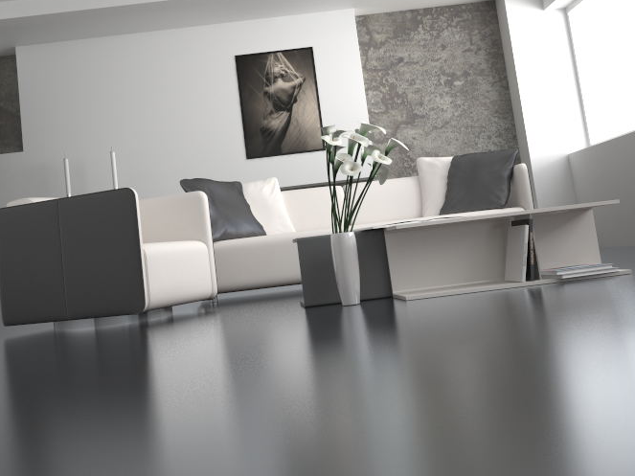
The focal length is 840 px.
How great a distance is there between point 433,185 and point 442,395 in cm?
474

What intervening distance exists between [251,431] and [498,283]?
2.72 m

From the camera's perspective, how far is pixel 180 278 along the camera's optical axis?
436 cm

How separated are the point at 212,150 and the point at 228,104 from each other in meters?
0.46

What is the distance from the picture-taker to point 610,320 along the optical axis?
6.96 feet

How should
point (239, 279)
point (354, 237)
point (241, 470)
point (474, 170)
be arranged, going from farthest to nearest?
point (474, 170) > point (239, 279) > point (354, 237) > point (241, 470)

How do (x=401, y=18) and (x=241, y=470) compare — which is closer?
(x=241, y=470)

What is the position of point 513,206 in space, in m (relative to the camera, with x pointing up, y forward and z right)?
(0.22, 5.79, 1.32)

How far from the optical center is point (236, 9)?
745cm

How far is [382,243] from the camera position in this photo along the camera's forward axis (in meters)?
3.92

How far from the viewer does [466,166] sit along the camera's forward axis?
5.93 metres

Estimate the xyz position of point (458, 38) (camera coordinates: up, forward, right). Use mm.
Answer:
(1965, 8265, 1392)

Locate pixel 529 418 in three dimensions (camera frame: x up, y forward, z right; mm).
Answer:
(-230, 1150, 272)

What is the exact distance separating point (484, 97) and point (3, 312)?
5.39m

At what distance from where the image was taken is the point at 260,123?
785 centimetres

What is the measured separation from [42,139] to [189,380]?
21.0 feet

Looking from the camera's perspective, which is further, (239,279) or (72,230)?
(239,279)

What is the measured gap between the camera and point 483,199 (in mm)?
5698

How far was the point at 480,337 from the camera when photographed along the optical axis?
2.06 meters

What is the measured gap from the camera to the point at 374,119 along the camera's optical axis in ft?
26.9

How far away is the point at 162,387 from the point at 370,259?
220 cm

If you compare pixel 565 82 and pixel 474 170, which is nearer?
pixel 474 170

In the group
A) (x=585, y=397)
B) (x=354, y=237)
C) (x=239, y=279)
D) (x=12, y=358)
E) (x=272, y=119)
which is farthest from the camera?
(x=272, y=119)
